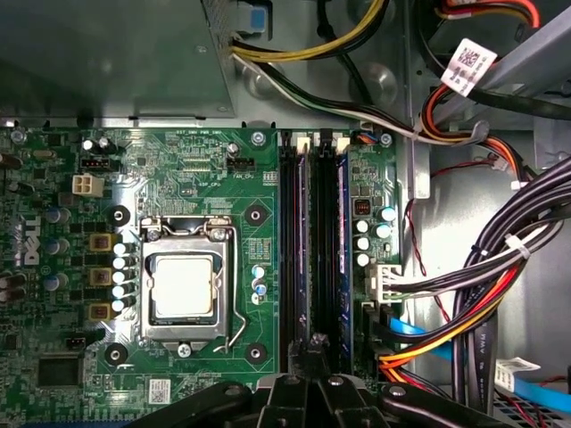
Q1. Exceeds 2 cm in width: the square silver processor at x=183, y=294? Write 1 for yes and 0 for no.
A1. 1

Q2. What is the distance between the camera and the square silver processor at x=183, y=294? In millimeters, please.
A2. 187 mm

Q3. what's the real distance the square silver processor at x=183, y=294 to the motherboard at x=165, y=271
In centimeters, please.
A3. 1.6 cm

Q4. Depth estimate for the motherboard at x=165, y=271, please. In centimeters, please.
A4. 18.7 cm

